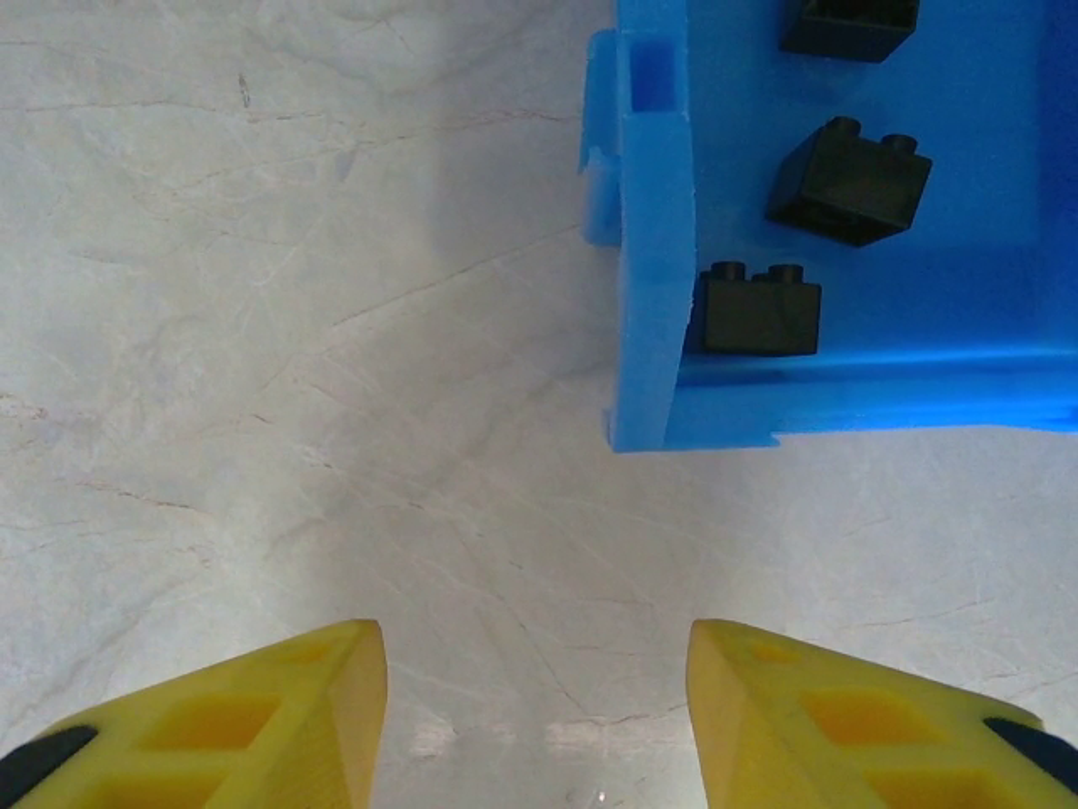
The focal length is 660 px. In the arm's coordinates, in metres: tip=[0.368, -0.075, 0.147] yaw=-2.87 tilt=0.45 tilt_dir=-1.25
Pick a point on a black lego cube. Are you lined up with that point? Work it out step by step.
Black lego cube: at (851, 189)
Where the gripper would land: (541, 509)
Error right in the image ≈ 0.085 m
Error up in the image ≈ 0.092 m
Image right, in the arm's axes = (cos(yaw), sin(yaw)) = (cos(-2.87), sin(-2.87)) = (-0.963, -0.268)
Image up, in the arm's axes = (-sin(yaw), cos(yaw)) = (0.268, -0.963)
Move = error right · image right + error up · image up = 0.085 · (-0.963, -0.268) + 0.092 · (0.268, -0.963) = (-0.057, -0.111) m
Target = tip + move = (0.368, -0.075) + (-0.057, -0.111) = (0.311, -0.186) m
Length of the move = √((-0.057)² + (-0.111)²) = 0.125 m
Lined up (within 0.02 m)? 0.125 ≥ 0.02, so no
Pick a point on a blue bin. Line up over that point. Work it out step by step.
Blue bin: at (949, 329)
Where the gripper would land: (541, 509)
Error right in the image ≈ 0.129 m
Error up in the image ≈ 0.056 m
Image right, in the arm's axes = (cos(yaw), sin(yaw)) = (cos(-2.87), sin(-2.87)) = (-0.963, -0.268)
Image up, in the arm's axes = (-sin(yaw), cos(yaw)) = (0.268, -0.963)
Move = error right · image right + error up · image up = 0.129 · (-0.963, -0.268) + 0.056 · (0.268, -0.963) = (-0.109, -0.088) m
Target = tip + move = (0.368, -0.075) + (-0.109, -0.088) = (0.259, -0.163) m
Length of the move = √((-0.109)² + (-0.088)²) = 0.140 m
Lined up to begin with (within 0.02 m)? 0.140 ≥ 0.02, so no
